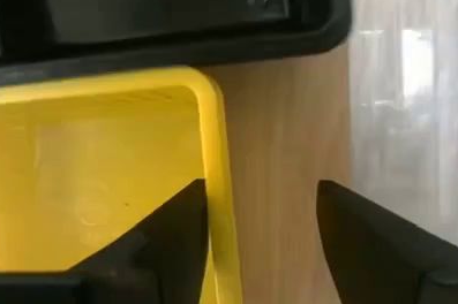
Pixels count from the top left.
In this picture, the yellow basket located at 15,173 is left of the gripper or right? Pretty sure it's left.
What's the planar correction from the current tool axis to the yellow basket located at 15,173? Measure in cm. Go 12.7 cm to the left and 3.5 cm down.
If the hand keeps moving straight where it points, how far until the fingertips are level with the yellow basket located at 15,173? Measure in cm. 8.4 cm or so.
